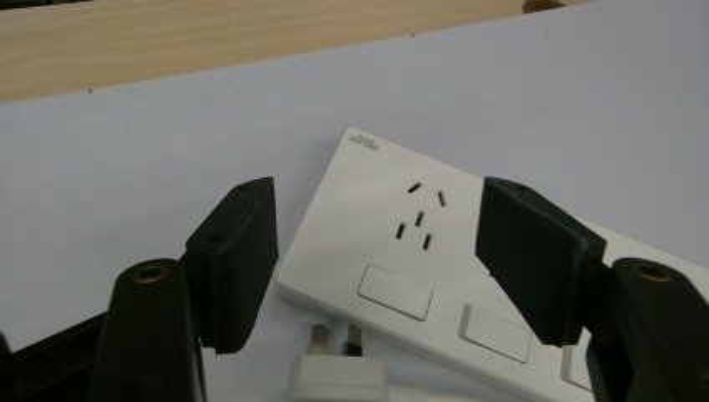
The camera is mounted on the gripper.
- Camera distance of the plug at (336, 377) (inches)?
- It's 4.9in away.
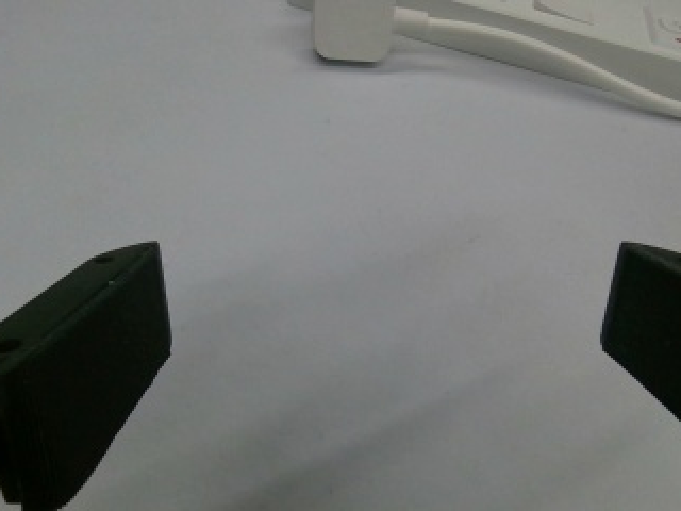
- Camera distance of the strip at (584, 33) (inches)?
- It's 8.4in away.
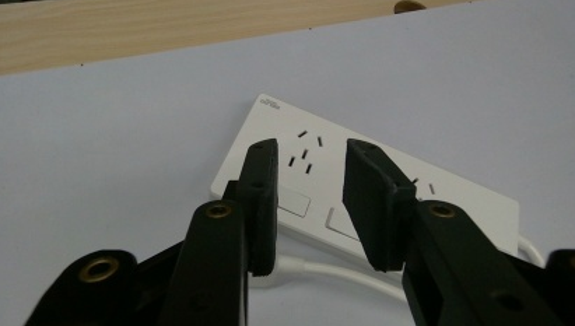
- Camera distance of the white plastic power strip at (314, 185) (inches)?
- It's 8.1in away.
